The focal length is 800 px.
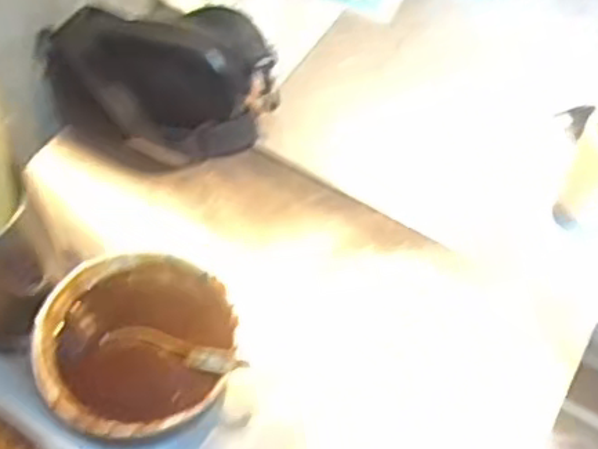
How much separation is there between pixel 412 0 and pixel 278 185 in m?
0.320

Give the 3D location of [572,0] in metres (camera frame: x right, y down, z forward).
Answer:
(0.337, -0.276, 0.984)

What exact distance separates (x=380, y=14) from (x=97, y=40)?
362 mm

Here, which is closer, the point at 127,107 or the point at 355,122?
the point at 127,107

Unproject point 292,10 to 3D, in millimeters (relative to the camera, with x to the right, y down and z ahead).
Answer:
(-8, -263, 987)

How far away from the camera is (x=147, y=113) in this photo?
83.4 cm

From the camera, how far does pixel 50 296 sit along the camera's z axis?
715 millimetres

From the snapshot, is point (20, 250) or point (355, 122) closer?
point (20, 250)

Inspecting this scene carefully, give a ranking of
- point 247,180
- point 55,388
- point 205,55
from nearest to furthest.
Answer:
point 55,388 < point 205,55 < point 247,180

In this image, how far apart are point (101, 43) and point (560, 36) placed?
1.795 ft

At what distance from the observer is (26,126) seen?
88.8cm

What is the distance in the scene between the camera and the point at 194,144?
864 mm

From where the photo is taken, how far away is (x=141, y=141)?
864 millimetres

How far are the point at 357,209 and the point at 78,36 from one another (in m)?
0.334

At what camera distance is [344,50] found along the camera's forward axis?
0.957 meters

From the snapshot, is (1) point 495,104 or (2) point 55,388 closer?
(2) point 55,388

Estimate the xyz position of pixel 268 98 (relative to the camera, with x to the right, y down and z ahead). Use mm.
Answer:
(-32, -133, 849)

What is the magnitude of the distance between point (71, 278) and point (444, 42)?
21.11 inches

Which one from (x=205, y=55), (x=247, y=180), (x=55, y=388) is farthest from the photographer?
(x=247, y=180)

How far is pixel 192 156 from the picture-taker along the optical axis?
87.2 centimetres

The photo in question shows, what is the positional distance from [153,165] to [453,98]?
0.377m

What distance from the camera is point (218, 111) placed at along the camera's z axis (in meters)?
0.842

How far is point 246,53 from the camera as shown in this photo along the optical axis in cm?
84.2
